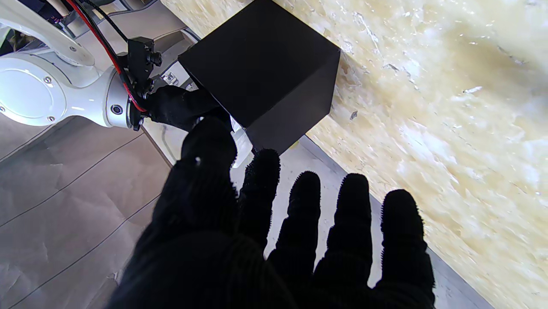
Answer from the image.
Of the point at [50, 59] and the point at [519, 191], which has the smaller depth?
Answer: point at [519, 191]
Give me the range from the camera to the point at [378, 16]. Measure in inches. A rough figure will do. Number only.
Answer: 8
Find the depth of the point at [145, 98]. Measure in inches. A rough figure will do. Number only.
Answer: 12
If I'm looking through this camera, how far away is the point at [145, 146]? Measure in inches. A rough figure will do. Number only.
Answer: 27
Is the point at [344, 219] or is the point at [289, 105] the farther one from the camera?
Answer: point at [289, 105]
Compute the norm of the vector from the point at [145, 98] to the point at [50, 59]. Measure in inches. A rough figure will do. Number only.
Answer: 4
